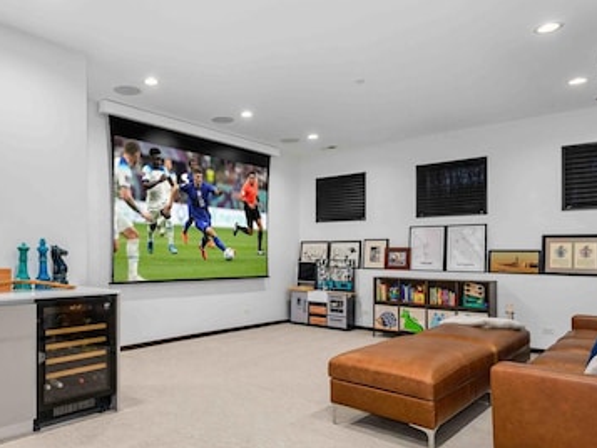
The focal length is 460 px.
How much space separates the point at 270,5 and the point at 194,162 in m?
3.16

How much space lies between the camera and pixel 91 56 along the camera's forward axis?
392 cm

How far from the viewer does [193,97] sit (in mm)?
5218

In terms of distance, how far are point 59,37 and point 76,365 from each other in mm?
2622

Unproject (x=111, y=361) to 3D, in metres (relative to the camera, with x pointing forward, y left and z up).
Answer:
(3.32, 1.44, -1.07)

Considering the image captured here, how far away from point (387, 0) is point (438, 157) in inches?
161

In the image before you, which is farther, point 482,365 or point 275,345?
point 275,345

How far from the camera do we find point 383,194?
772cm

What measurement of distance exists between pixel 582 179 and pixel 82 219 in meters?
5.78

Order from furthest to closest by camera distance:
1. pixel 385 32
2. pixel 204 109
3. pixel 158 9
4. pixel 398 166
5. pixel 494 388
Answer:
pixel 398 166
pixel 204 109
pixel 385 32
pixel 158 9
pixel 494 388

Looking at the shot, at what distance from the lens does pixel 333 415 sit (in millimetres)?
3476

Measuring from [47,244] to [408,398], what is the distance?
294 centimetres

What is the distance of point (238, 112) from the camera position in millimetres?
5891

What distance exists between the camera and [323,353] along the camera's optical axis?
5722 mm

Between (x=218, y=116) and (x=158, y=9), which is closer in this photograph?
(x=158, y=9)

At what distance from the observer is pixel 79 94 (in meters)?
3.81

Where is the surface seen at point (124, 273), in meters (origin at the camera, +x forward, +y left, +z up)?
(5.30, 2.11, -0.60)

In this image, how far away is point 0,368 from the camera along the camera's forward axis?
8.76 feet

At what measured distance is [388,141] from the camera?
25.2 feet

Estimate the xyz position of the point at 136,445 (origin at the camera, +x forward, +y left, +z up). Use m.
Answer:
(2.76, 1.04, -1.42)

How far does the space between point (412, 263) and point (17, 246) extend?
5.59m

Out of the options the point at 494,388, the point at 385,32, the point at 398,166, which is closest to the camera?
the point at 494,388

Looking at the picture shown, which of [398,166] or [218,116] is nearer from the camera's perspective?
[218,116]
